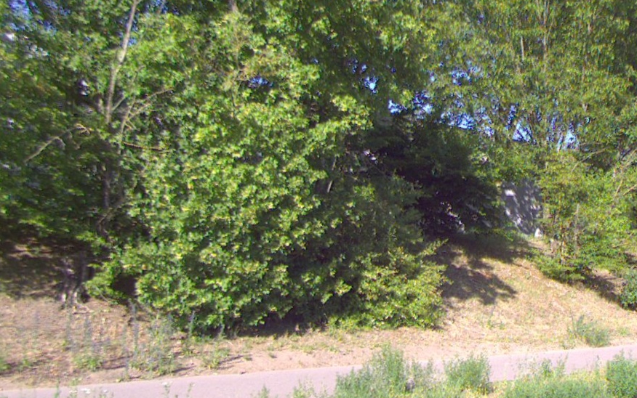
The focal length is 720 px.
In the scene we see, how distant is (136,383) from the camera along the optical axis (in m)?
8.61

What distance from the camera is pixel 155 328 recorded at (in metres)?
9.57

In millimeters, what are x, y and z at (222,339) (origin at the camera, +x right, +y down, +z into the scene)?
(-1386, 1983, 10744)

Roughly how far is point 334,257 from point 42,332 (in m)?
4.69

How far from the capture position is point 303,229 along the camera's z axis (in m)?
10.7

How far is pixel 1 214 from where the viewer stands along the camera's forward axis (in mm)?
10789

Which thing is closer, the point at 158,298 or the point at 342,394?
the point at 342,394

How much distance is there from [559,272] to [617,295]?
5.30 feet

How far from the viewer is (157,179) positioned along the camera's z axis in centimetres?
1045

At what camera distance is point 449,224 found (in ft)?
61.7

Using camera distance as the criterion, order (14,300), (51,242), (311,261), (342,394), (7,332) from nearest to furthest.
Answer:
(342,394) < (7,332) < (14,300) < (51,242) < (311,261)

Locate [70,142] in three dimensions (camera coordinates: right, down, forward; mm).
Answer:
(-3258, -685, 10484)

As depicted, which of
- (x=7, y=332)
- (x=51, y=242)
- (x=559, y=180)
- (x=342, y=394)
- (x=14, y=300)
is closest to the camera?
(x=342, y=394)

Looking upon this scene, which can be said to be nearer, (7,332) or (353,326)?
(7,332)

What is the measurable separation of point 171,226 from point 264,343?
6.89 feet

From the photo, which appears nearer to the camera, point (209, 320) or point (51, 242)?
point (209, 320)

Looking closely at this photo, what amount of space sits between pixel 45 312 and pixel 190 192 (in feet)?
8.39

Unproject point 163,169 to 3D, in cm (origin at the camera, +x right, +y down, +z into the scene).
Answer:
(-207, -36, 1039)

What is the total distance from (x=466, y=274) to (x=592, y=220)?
11.8ft

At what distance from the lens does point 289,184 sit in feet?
35.4

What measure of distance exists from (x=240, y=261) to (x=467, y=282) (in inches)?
278

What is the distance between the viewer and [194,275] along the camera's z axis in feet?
35.0

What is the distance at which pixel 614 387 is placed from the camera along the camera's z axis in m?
8.09
